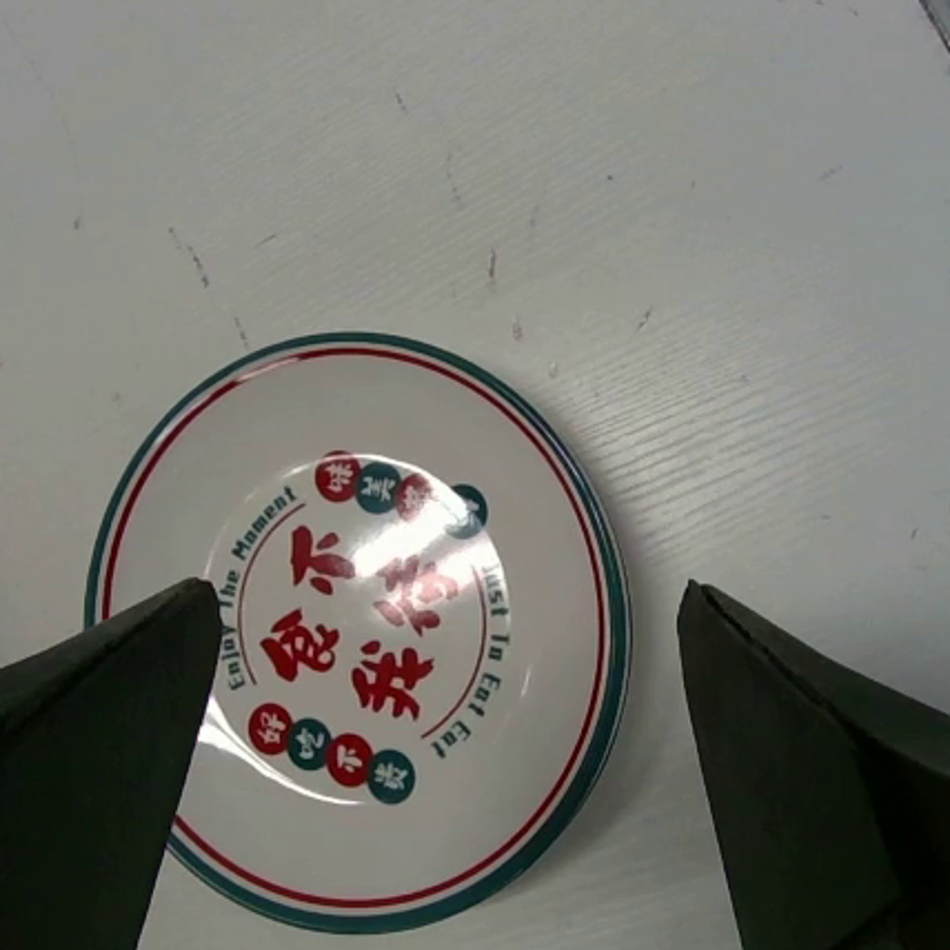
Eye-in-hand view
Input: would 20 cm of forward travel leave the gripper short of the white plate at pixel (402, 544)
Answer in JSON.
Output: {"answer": false}
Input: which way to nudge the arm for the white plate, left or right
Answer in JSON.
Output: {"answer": "left"}
